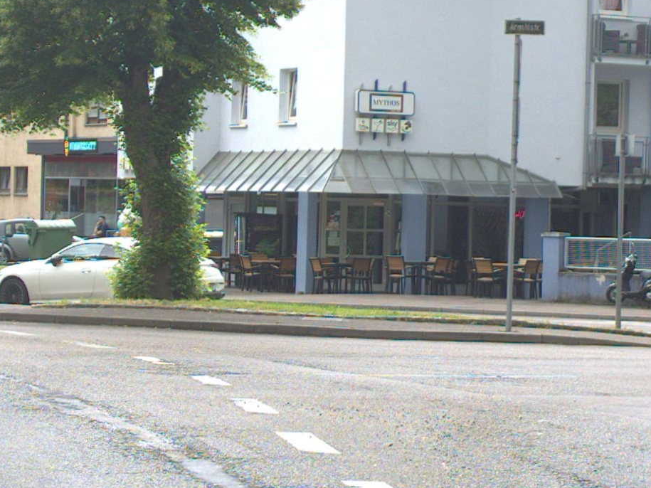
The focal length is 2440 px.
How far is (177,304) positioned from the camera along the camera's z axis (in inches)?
1452

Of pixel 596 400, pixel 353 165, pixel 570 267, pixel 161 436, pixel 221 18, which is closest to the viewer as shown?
pixel 161 436

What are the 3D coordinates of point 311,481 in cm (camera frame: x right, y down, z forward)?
(-8, 134, 1381)

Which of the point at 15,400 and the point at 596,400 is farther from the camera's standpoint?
the point at 596,400

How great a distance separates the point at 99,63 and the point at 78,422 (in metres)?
20.3

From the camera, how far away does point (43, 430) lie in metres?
16.7

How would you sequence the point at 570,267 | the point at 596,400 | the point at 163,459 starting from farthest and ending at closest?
1. the point at 570,267
2. the point at 596,400
3. the point at 163,459

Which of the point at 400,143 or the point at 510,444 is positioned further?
the point at 400,143

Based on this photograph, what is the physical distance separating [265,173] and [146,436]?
43.9 metres

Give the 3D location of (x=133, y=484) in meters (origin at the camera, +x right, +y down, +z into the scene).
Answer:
(-1.06, 1.32, 13.47)

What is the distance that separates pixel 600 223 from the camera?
61651mm

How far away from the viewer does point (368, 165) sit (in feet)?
185

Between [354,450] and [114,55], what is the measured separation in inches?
876

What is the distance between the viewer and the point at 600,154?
192 ft

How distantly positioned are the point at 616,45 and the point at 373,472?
147ft

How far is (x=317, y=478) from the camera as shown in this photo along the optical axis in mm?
14024

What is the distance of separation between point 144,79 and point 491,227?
23.0 metres

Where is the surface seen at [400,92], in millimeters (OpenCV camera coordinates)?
(1756, -3502, 56596)

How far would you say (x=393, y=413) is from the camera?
19016 mm

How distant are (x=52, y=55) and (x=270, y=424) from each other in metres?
21.0

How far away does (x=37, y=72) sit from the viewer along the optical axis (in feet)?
128

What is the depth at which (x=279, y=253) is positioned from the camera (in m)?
60.6
